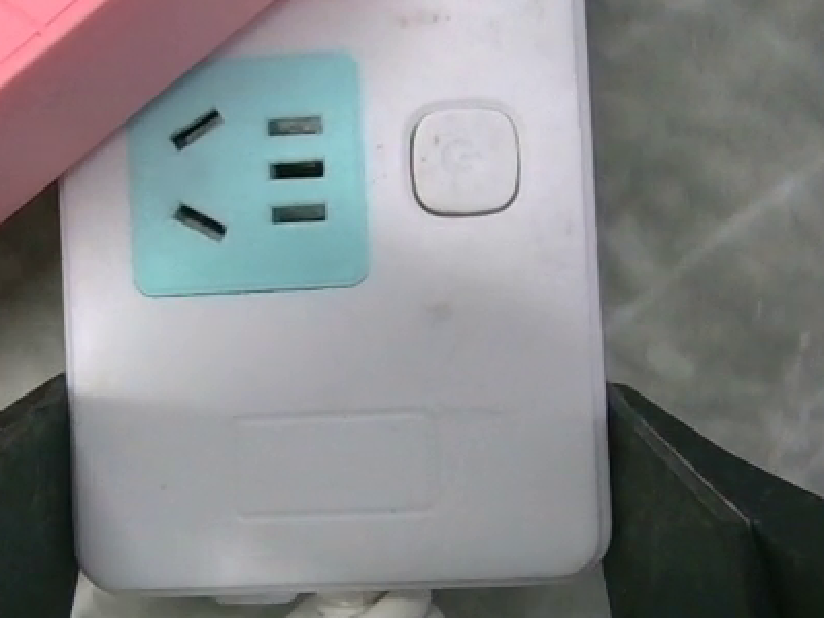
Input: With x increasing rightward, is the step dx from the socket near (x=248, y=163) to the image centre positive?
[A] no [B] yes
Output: [B]
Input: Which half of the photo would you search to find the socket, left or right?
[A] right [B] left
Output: [B]
